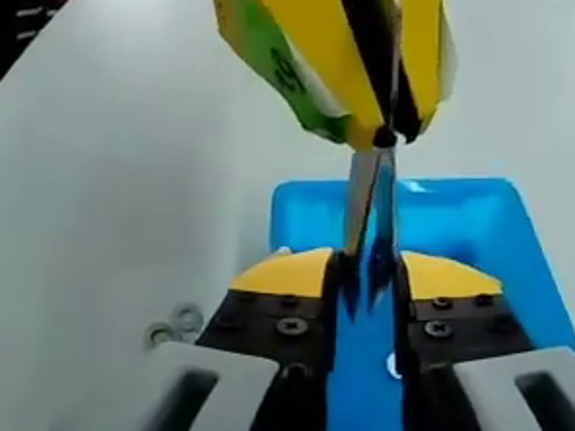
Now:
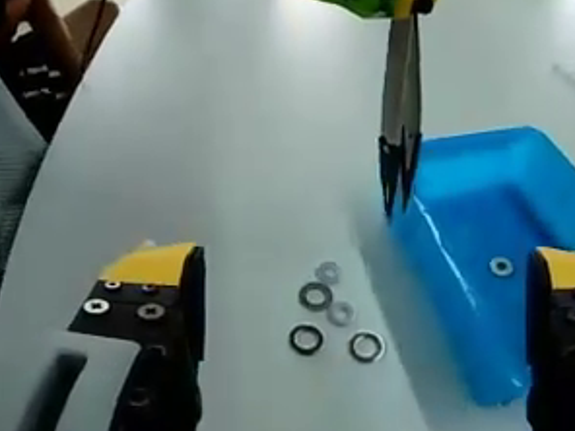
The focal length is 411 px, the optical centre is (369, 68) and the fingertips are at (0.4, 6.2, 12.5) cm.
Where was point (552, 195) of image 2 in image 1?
[514, 277]
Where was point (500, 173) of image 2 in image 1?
[456, 231]
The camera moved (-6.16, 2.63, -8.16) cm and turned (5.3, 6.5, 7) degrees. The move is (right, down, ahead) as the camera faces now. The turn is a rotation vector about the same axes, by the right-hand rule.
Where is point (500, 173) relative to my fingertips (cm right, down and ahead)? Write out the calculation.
In image 1: (456, 231)
Lens distortion: large, but it mostly cancels out here
Without the rotation = (456, 231) rotated by (-5.3, -6.5, -7) degrees = (433, 263)
Disparity in y = 263 - 173 = 90 px
Pixels from centre = 263 - 68 = 195 px
Depth = (focal length * move down - pixels from centre * move ahead) / disparity = (411 * 2.63 - 195 * (-8.16)) / 90 = (1080.93 - (-1591.2)) / 90 = 2672.13 / 90 = 29.7 cm
Right of the camera ~ 10.0 cm
Down from the camera ~ 8.0 cm
From the fingertips = (right, down, depth) - fingertips = (10.0, 8.0, 29.7) - (0.4, 6.2, 12.5) = (9.6, 1.8, 17.2) cm
If I closed now, would that point be between the fingertips? no
